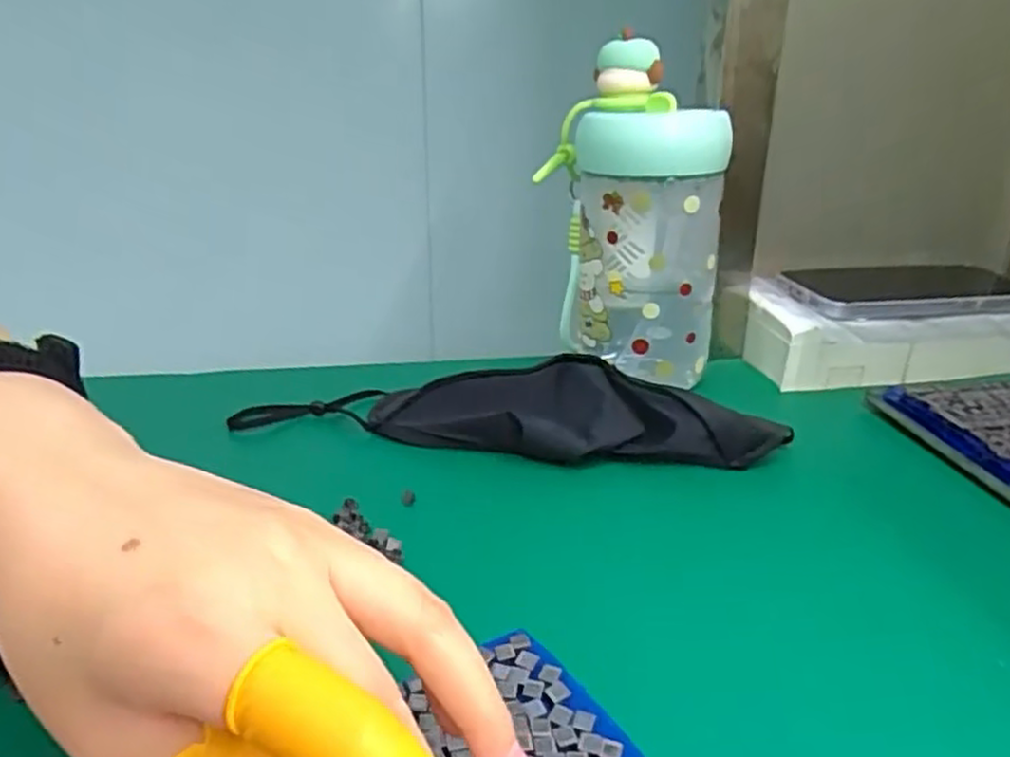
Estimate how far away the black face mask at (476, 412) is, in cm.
38.4
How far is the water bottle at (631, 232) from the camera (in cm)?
43.5
